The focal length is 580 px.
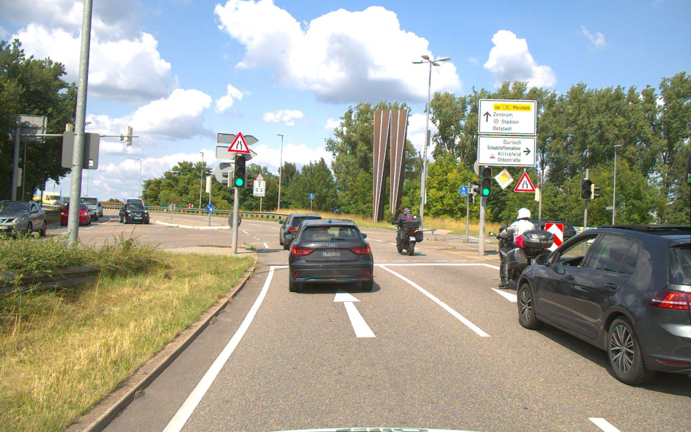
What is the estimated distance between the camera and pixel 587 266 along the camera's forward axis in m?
7.12

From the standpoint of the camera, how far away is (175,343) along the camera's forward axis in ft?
21.6

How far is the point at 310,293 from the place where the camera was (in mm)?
11465

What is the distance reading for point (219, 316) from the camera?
883 centimetres

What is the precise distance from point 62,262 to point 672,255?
783cm

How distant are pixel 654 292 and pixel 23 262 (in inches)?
292

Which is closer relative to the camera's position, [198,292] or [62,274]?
[62,274]

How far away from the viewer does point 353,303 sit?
401 inches

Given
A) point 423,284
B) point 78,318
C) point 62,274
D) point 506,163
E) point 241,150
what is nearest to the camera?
point 78,318

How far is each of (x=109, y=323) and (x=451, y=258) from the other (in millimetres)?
14480

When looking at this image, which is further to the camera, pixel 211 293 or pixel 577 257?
pixel 211 293

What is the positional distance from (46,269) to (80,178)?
2.38 metres

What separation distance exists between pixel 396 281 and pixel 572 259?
238 inches

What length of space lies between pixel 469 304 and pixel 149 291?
5.47 metres

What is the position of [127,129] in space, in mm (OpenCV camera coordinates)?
(-14463, -5149, 37646)

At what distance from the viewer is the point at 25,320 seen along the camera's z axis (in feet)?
22.0

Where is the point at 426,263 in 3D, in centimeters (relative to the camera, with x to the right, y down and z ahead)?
(233, 151, 1797)

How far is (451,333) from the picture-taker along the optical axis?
25.1ft

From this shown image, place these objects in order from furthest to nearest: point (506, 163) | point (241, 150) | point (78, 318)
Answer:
point (506, 163) → point (241, 150) → point (78, 318)

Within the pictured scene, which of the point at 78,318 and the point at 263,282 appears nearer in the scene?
the point at 78,318

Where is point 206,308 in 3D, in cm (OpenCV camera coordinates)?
(-218, 138, 877)

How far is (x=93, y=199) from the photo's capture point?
50.6 meters

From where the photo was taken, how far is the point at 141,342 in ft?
20.8
